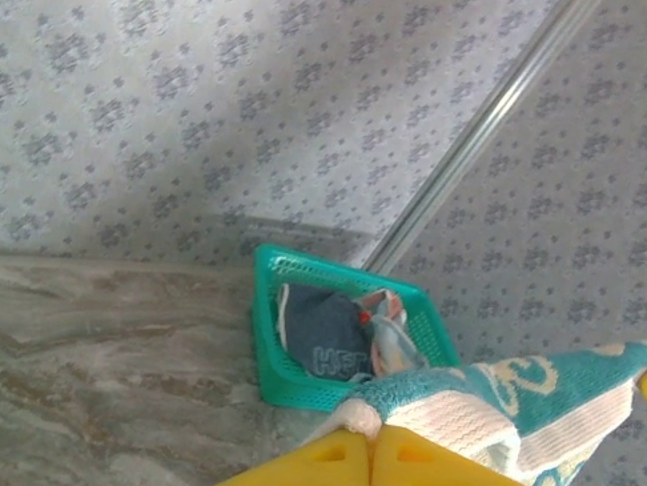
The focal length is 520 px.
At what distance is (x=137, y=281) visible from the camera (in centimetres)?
79.8

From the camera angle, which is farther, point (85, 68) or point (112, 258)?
point (112, 258)

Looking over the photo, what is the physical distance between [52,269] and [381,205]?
57.1cm

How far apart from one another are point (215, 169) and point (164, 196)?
0.273ft

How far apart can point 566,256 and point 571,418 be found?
2.316ft

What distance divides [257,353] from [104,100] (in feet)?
1.263

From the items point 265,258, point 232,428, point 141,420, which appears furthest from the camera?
point 265,258

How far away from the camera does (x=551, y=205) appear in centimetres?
84.6

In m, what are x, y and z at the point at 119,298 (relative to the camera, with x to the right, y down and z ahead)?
(-0.287, 0.080, 0.755)

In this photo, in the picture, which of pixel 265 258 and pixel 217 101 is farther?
pixel 265 258

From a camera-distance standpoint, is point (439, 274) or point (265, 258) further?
point (439, 274)

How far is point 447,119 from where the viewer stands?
3.023ft

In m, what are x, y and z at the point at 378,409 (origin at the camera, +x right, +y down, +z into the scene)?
(0.010, 0.030, 0.091)

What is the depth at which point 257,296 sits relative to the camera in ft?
2.463

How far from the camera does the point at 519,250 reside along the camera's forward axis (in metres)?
0.884

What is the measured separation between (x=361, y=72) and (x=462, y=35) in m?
0.176

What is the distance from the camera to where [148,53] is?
63.1cm

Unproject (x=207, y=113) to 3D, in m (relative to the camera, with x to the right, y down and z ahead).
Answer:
(-0.155, -0.172, 0.719)

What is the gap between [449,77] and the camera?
0.854 m

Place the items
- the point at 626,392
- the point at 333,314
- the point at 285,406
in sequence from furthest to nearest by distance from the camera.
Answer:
1. the point at 333,314
2. the point at 285,406
3. the point at 626,392

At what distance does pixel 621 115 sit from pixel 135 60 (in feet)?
2.252

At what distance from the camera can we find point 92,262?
78.4 cm

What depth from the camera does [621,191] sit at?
0.760 metres
